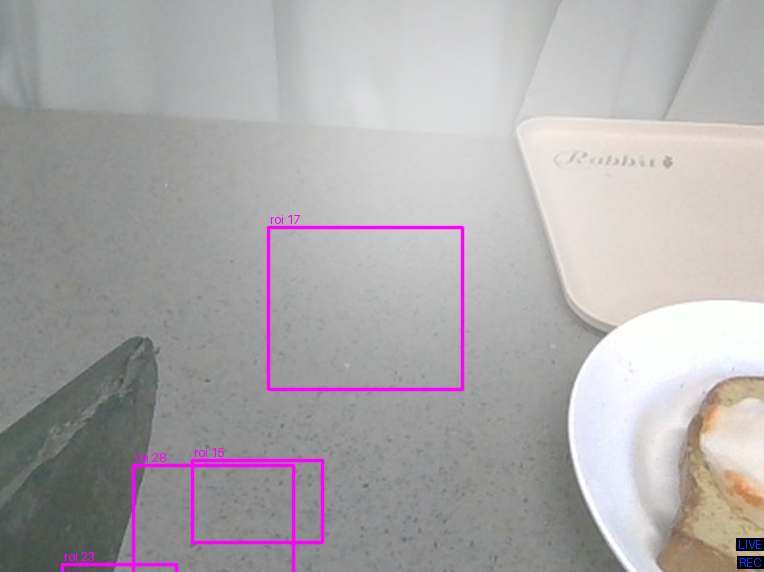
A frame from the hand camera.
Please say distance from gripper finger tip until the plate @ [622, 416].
29.5 cm
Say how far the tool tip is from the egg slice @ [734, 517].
25.7 cm
